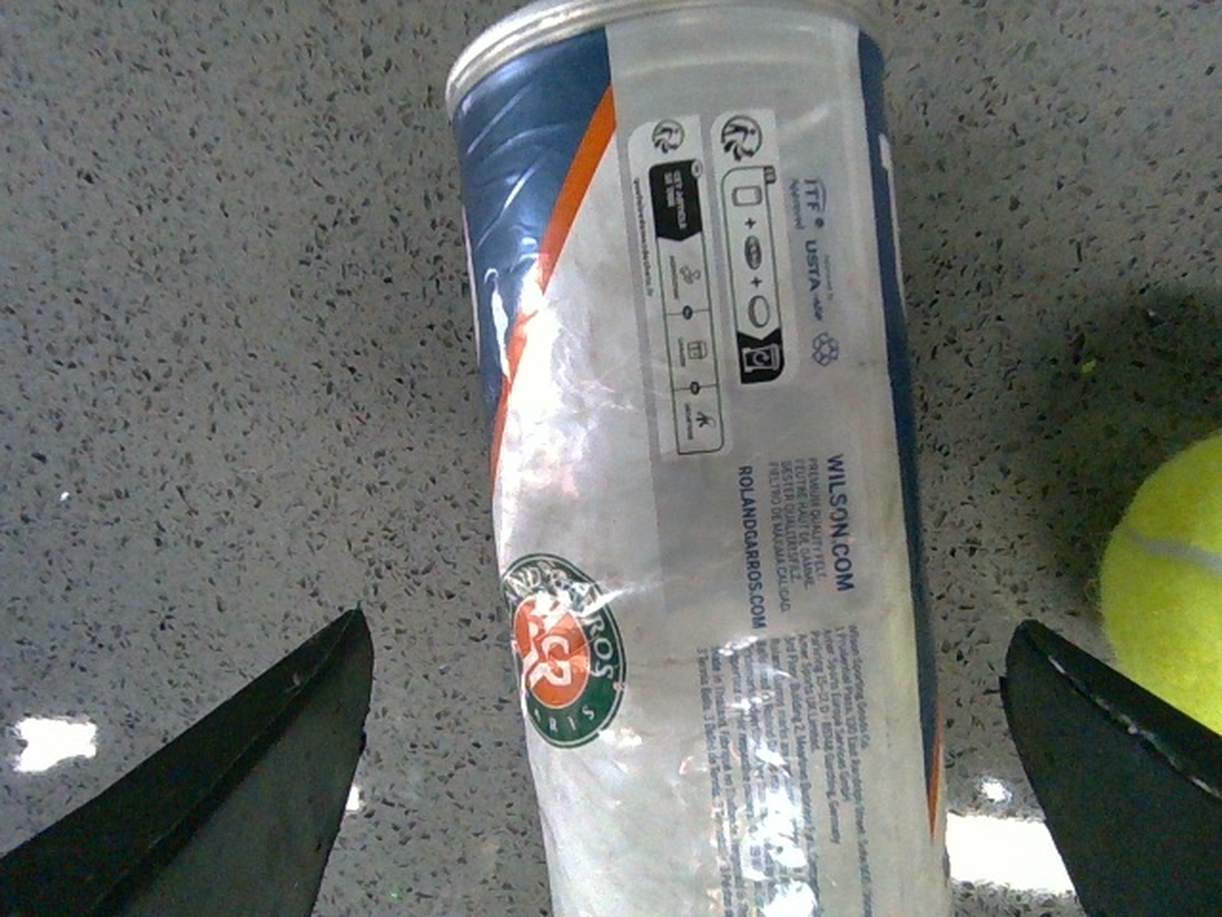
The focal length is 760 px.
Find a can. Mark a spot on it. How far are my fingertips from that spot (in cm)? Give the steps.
Where the fingertips would meet: pixel (671, 638), depth ≈ 10.0 cm
Can: pixel (676, 163), depth ≈ 9.8 cm
Forward = object depth - fingertip depth = 9.8 - 10.0 = -0.2 cm
Right of the fingertips ≈ 0.1 cm
Down from the fingertips ≈ -6.2 cm
Distance = √(forward² + right² + down²) = √((-0.2)² + 0.1² + (-6.2)²) = 6.2 cm
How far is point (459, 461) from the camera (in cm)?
18.6
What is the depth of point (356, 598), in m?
0.19
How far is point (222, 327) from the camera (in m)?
0.19
